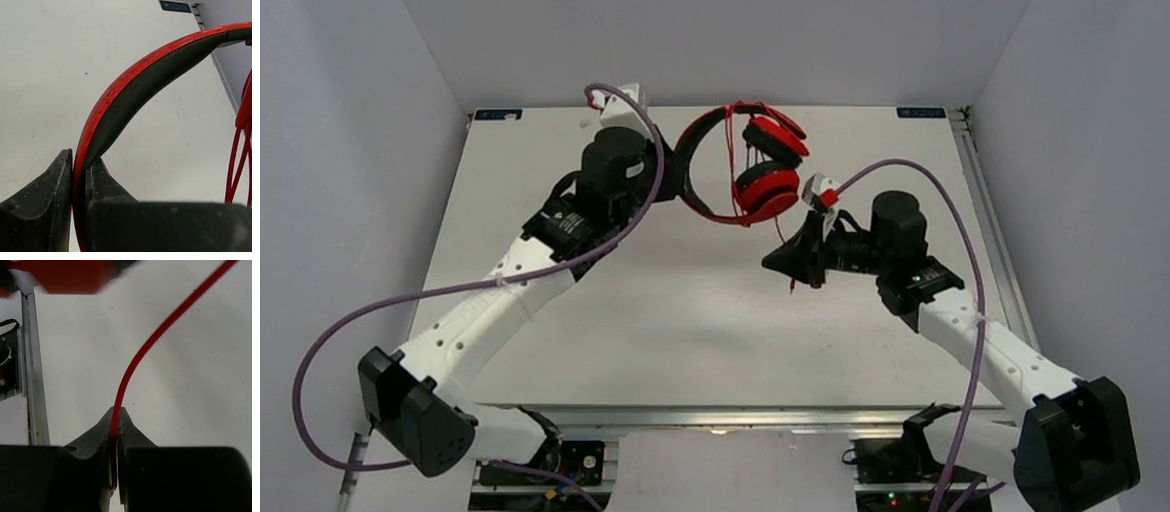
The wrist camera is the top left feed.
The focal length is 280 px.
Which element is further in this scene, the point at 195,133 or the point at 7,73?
the point at 195,133

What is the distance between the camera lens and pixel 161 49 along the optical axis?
0.407ft

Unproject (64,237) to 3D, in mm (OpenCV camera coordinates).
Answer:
(-21, 38, 91)

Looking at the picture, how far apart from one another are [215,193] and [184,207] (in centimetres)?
62.3

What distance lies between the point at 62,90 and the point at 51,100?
0.100ft

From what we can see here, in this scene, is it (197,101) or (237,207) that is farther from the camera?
(197,101)

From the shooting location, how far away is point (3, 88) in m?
0.453

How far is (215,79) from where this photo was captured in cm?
74.6

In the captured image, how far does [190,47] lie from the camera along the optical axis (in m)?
0.123

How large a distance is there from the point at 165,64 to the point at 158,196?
0.450 m

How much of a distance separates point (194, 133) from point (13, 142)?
39.7 centimetres

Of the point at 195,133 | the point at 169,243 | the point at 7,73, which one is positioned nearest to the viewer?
the point at 169,243

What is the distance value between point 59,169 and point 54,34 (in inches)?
19.39

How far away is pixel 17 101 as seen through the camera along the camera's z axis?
0.458 m

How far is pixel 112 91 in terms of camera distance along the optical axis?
12.0 cm

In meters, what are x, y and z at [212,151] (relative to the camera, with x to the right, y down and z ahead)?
(0.194, 0.059, 0.653)

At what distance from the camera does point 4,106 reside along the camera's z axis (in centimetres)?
44.4

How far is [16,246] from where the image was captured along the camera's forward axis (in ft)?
0.152

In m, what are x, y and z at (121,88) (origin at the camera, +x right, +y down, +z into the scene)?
(-0.002, -0.016, 0.119)

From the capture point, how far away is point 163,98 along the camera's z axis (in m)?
0.633

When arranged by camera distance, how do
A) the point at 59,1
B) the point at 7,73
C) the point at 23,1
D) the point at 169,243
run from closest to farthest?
the point at 169,243 → the point at 7,73 → the point at 23,1 → the point at 59,1

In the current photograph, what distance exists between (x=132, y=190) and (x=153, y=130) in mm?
140

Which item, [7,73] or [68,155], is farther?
[7,73]
